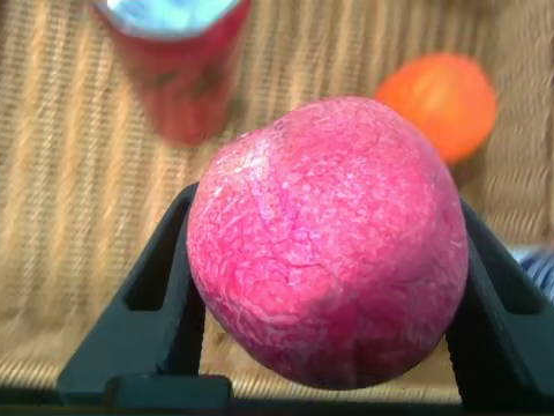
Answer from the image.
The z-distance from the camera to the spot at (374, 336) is 7.2 centimetres.
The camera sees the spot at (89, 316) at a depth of 24.5 centimetres.
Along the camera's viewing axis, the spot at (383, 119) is 8.9 centimetres out.
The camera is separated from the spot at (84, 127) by 25.2 centimetres.
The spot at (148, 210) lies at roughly 25.4 centimetres from the camera.
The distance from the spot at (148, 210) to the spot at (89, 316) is 7.7 centimetres.
